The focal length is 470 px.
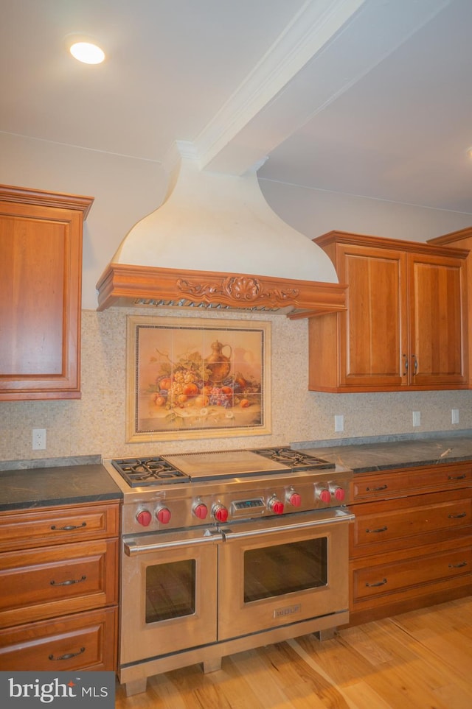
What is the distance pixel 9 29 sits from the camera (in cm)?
175

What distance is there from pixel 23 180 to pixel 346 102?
5.59 feet

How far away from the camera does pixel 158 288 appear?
222cm

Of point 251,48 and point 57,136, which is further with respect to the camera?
point 57,136

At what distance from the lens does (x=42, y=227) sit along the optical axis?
2244mm

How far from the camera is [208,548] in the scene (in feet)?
7.25

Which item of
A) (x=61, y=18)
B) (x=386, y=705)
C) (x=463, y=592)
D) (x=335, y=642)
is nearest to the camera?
(x=61, y=18)

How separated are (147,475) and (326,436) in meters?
1.42

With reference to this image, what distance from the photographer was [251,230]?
2479mm

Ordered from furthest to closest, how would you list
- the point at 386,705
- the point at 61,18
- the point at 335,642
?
1. the point at 335,642
2. the point at 386,705
3. the point at 61,18

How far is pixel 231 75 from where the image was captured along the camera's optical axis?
202 centimetres

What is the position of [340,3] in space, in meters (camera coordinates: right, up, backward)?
(0.33, 1.11, -1.50)

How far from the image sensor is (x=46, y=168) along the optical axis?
2.60m

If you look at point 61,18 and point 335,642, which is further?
point 335,642

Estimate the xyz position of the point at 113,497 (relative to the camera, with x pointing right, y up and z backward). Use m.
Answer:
(-0.54, -0.63, -2.08)

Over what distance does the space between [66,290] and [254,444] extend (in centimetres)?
149

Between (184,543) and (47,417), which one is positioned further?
(47,417)

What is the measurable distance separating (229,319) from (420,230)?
184cm

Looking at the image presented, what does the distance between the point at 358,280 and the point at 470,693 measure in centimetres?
219

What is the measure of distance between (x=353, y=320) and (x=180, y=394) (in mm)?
1171

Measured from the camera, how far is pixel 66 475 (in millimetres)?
2354

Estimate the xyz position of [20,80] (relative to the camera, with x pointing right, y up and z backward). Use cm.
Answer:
(-94, 120, -207)

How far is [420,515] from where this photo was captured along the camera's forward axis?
2.80 metres
